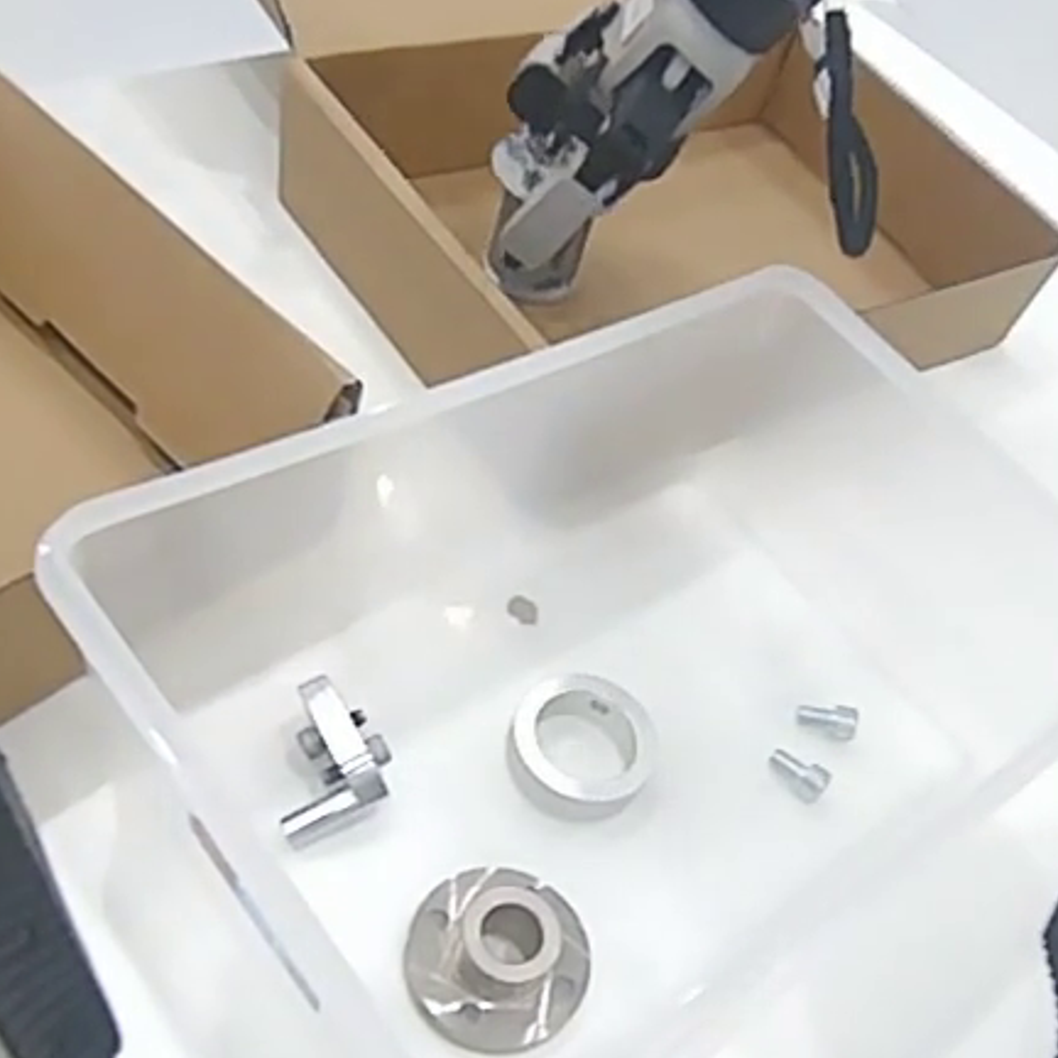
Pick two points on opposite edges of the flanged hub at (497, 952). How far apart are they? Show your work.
True size ~ 5.5 cm
Edges: (497, 868), (497, 1054)
Size in the image = 1054 - 868 = 186 px
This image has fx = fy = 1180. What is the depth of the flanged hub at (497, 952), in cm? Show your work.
Distance = focal length * true size / size in the image = 1180 * 5.5 / 186 = 34.9 cm
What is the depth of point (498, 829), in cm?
39.0
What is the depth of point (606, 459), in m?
0.447
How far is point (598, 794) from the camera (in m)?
0.394
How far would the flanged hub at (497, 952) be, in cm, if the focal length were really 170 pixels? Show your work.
Distance = focal length * true size / size in the image = 170 * 5.5 / 186 = 5.0 cm
